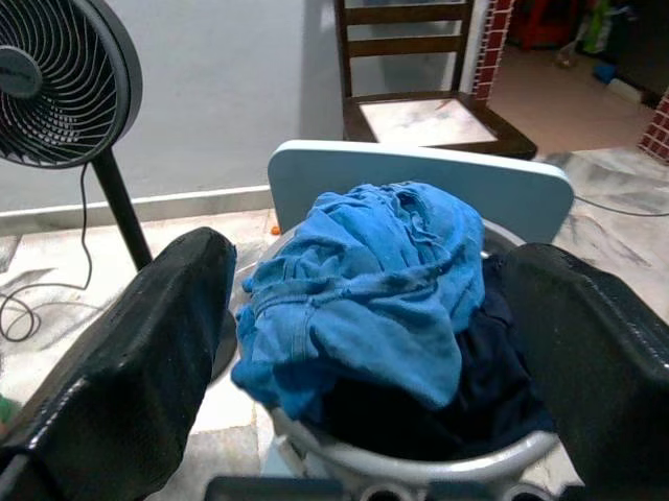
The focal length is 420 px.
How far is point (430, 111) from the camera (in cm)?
112.0
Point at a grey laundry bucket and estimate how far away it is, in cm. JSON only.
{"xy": [312, 453], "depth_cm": 30.5}
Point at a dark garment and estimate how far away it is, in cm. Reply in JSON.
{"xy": [496, 407], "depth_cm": 35.1}
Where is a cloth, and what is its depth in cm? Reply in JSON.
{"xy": [366, 297], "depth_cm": 30.6}
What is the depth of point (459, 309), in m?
0.37
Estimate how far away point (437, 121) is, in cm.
107.0
